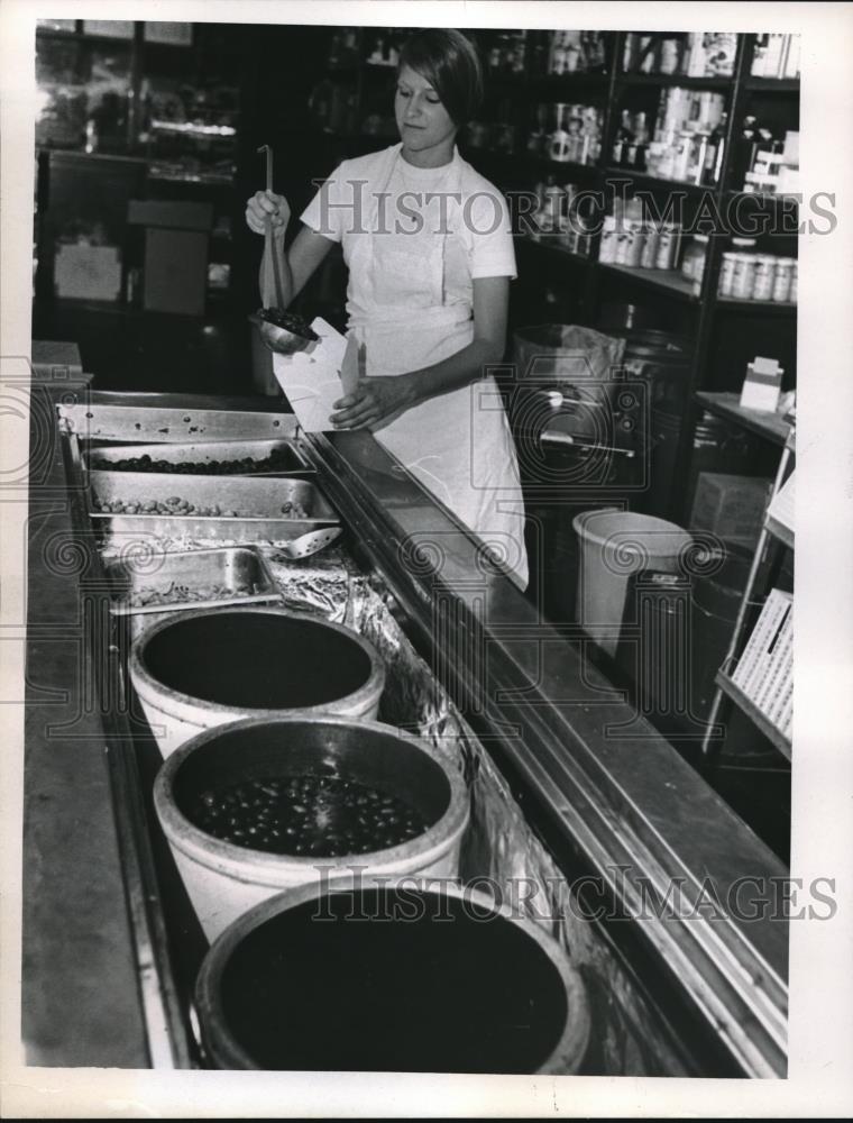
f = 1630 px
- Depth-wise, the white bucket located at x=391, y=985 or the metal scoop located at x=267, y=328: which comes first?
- The white bucket
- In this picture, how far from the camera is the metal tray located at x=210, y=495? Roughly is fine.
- 3.2 m
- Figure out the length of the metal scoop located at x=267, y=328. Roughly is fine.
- 0.4 m
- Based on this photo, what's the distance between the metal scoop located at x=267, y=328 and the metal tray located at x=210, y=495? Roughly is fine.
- 0.4 m
